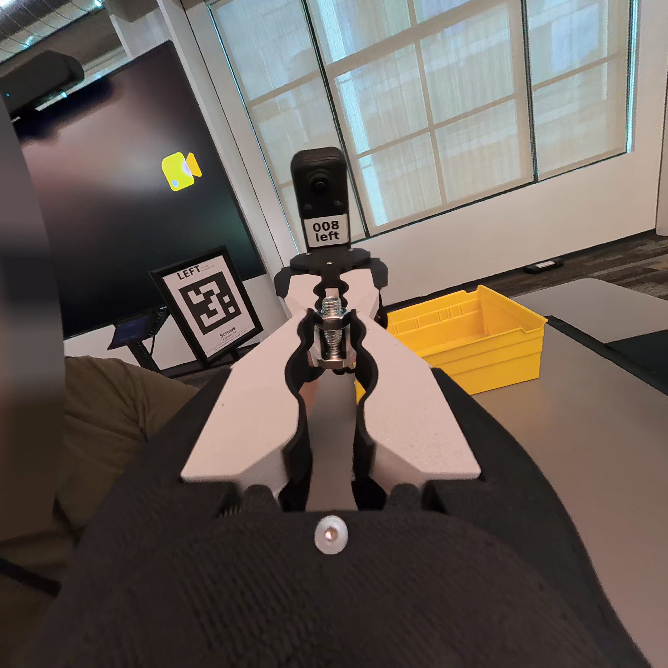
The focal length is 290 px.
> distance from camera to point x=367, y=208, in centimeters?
About 276.6 cm
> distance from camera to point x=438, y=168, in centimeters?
About 259.3 cm
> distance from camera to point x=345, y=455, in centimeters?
About 43.2 cm
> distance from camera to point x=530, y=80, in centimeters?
About 230.5 cm
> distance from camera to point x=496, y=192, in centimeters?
About 262.3 cm
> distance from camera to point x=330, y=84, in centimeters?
About 241.4 cm
